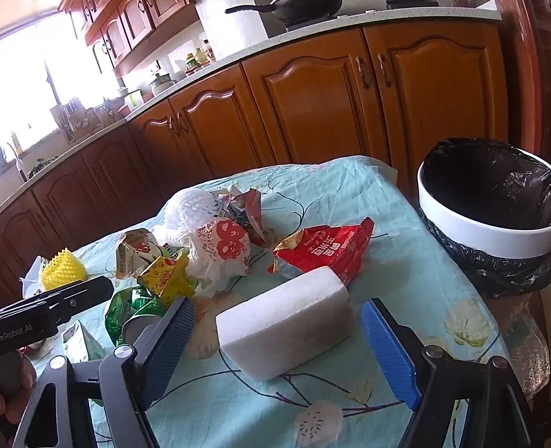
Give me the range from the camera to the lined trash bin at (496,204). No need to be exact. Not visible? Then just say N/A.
0.27 m.
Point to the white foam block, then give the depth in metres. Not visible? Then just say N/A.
(286,322), 0.13 m
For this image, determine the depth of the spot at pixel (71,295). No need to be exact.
0.13 m.
